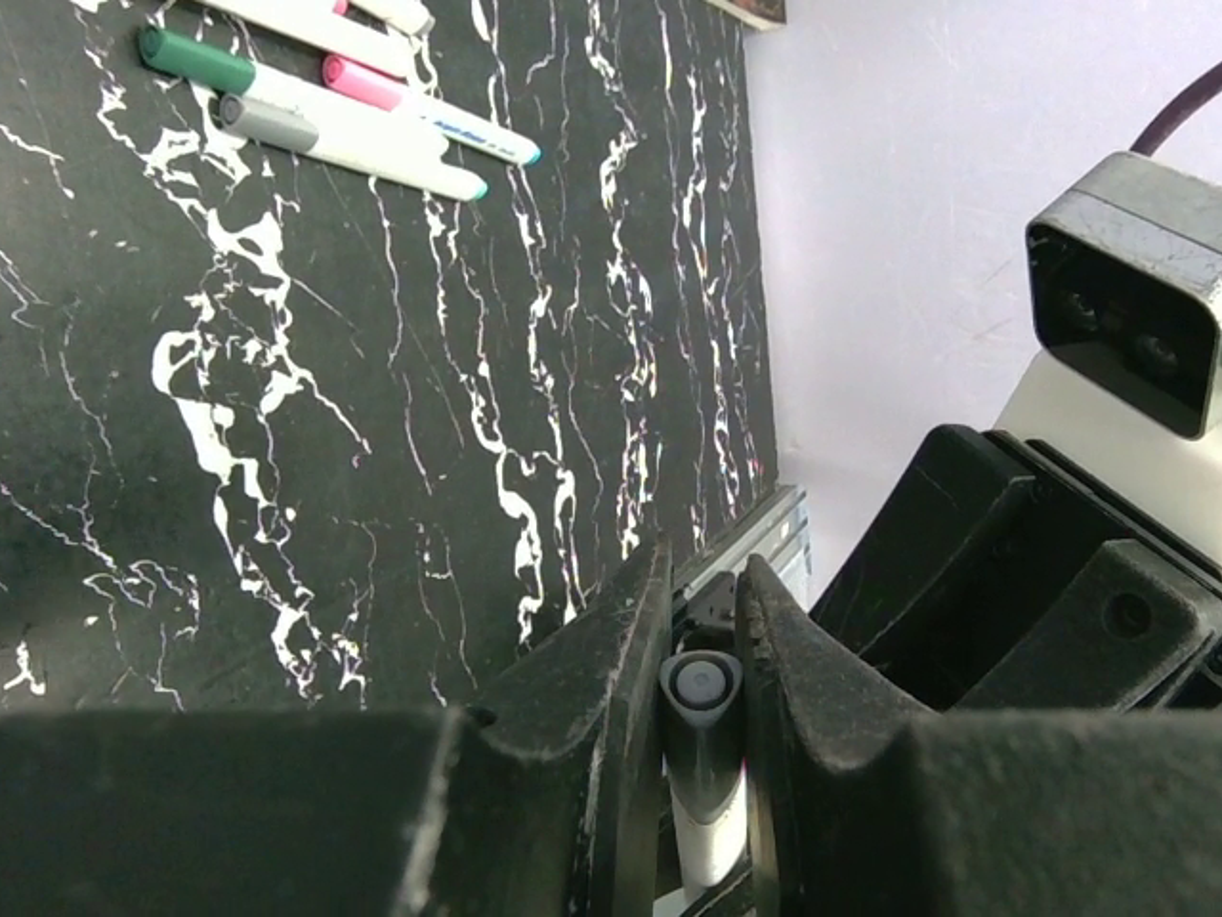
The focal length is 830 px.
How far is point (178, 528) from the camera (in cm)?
26.1
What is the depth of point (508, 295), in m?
0.41
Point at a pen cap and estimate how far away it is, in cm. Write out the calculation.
Pixel: (354, 81)
Endpoints: (323, 67), (400, 100)
Size in pixels = √((400 - 323)² + (100 - 67)²) = 84 px
Physical size ≈ 3.0 cm
Depth = focal length × physical size / size in pixels = 830 × 3.0 / 84 = 29.6 cm
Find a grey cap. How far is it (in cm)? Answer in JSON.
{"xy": [252, 119], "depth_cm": 27.0}
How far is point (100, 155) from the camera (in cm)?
23.7
